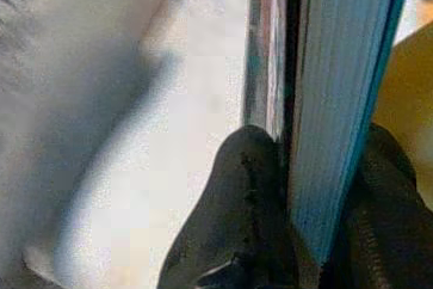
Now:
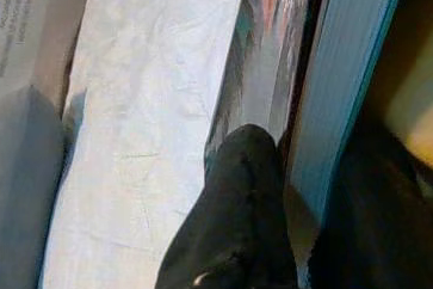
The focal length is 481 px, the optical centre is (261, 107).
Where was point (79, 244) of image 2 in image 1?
[140, 200]
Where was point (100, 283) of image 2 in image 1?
[159, 251]
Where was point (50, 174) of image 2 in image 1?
[121, 114]
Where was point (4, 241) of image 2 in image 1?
[63, 157]
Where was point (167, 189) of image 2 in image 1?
hidden
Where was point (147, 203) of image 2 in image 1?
hidden
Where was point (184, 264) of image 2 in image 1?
on the gripper
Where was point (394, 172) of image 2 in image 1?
on the gripper
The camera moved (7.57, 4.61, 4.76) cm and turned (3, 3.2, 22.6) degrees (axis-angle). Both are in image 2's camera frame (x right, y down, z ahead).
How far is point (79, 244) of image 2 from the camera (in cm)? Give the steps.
Match in image 1: (140, 200)
Lens distortion: small
Corrected for the turn = (140, 200) rotated by (-3, -3.2, -22.6) degrees = (161, 273)
Parallax in x = 161 - 79 = 82 px
Pixels from centre = 161 - 261 = -100 px
Depth = (focal length · move right - pixels from centre · move ahead) / parallax = (481 · 7.57 - (-100) · 4.76) / 82 = (3641.17 - (-476)) / 82 = 4117.17 / 82 = 50.2 cm
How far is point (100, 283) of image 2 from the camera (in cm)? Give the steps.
Match in image 1: (159, 251)
Lens distortion: small
Corrected for the turn = (159, 251) rotated by (-3, -3.2, -22.6) degrees = (199, 314)
Parallax in x = 199 - 100 = 99 px
Pixels from centre = 199 - 261 = -62 px
Depth = (focal length · move right - pixels from centre · move ahead) / parallax = (481 · 7.57 - (-62) · 4.76) / 99 = (3641.17 - (-295.12)) / 99 = 3936.29 / 99 = 39.8 cm
